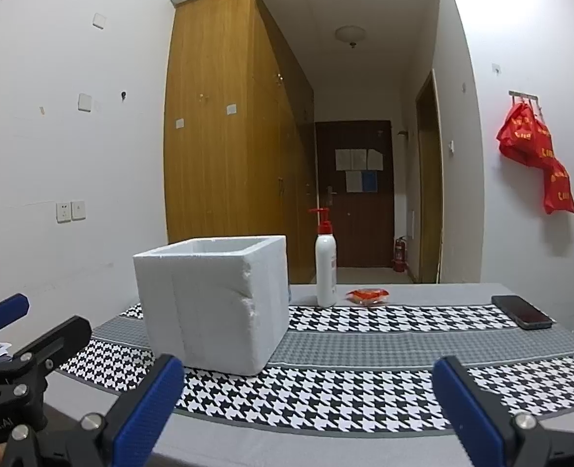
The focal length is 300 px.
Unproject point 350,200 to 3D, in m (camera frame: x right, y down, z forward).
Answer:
(0.863, -0.464, 4.059)

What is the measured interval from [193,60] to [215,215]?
1071mm

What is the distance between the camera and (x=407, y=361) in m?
0.358

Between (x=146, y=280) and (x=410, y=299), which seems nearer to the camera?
(x=146, y=280)

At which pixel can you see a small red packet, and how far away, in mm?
(368, 295), 591 mm

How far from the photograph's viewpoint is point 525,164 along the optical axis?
1156 mm

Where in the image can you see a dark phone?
(522, 311)

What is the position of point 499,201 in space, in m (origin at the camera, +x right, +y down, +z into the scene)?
(1.082, -0.201, 1.259)

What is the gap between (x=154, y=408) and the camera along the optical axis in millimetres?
79

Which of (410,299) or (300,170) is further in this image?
(300,170)

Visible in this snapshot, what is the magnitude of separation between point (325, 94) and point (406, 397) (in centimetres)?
430.9

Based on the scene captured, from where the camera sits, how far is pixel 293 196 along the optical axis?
2.774 meters

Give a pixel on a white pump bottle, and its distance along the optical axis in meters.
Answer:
(325, 264), 0.588 meters

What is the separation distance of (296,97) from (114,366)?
3062mm

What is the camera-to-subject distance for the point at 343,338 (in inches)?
17.88

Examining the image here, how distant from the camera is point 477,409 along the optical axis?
6.4cm

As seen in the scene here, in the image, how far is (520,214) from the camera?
1.229 meters

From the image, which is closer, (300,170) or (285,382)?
(285,382)

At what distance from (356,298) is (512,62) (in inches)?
65.68

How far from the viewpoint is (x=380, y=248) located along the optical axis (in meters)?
4.021
